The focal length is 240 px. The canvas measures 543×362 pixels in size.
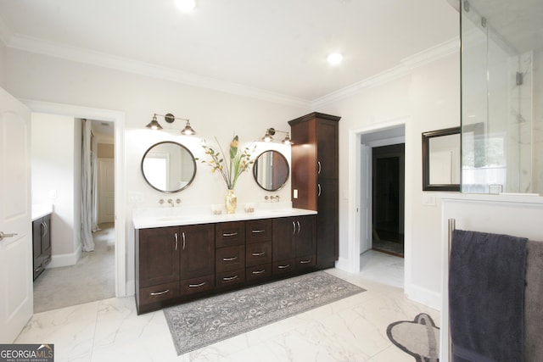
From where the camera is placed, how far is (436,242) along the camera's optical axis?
2.61 meters

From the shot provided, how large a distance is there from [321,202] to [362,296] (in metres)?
1.34

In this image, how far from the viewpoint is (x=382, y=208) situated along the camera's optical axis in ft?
18.9

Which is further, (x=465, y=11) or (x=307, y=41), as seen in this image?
(x=307, y=41)

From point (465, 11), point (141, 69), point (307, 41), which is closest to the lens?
point (465, 11)

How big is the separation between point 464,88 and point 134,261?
133 inches

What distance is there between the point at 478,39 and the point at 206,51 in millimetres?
2317

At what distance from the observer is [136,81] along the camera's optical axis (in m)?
2.87

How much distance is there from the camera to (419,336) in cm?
207

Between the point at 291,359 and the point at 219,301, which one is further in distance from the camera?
the point at 219,301

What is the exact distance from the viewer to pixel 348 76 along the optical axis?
10.6 feet

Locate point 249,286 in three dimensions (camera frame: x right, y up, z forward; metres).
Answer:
(-0.27, -1.33, 3.01)

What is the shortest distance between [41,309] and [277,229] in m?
2.64

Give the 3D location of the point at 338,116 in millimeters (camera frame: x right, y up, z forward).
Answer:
(1039, 1006, 3736)

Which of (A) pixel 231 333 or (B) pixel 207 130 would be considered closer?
(A) pixel 231 333

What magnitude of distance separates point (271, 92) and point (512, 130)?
292 centimetres

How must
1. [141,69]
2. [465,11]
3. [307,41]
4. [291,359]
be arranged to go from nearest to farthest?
[465,11], [291,359], [307,41], [141,69]

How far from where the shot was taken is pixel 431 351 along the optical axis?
74.0 inches

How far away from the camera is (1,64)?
222 cm

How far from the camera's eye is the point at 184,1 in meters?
1.86

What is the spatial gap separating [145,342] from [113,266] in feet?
7.57

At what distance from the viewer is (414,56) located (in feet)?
8.80

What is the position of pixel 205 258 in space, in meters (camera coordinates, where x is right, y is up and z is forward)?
(-0.73, -0.86, 2.68)
